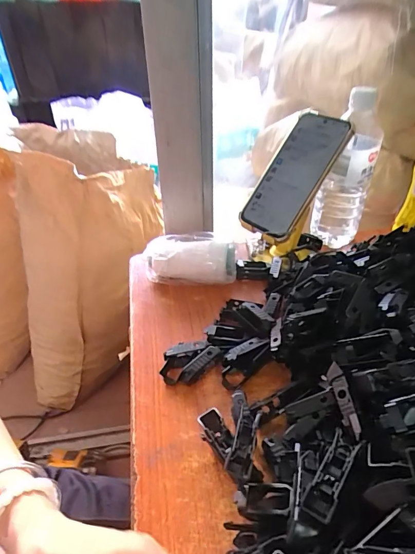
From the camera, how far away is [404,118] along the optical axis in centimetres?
59.2

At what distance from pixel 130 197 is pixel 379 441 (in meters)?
0.633

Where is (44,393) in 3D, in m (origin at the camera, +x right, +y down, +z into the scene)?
(-0.441, 0.316, 0.985)

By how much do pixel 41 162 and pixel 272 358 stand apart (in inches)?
23.96

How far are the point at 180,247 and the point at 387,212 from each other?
16.74 inches

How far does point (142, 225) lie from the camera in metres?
0.775

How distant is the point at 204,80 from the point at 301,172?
0.174m

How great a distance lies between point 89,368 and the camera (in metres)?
0.952

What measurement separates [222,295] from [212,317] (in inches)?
1.53

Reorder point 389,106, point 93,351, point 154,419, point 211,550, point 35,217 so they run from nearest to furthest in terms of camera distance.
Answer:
point 211,550 → point 154,419 → point 389,106 → point 35,217 → point 93,351

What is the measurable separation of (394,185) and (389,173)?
2.5 centimetres

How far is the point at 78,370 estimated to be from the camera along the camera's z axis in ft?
3.094

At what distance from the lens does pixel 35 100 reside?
1.222 m

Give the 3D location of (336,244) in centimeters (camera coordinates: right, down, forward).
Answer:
(20.0, -5.0, 56.5)

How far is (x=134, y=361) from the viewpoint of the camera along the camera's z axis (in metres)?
0.386

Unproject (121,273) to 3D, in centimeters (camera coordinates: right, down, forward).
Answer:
(-17.9, -0.8, 76.1)

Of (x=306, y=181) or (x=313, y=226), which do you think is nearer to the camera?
(x=306, y=181)

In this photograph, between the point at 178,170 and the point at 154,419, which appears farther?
the point at 178,170

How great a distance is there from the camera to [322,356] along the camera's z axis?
0.344m

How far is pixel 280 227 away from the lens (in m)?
0.450

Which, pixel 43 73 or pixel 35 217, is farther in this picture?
pixel 43 73

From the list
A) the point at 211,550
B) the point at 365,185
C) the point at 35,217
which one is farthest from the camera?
the point at 35,217

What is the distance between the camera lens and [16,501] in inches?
9.71
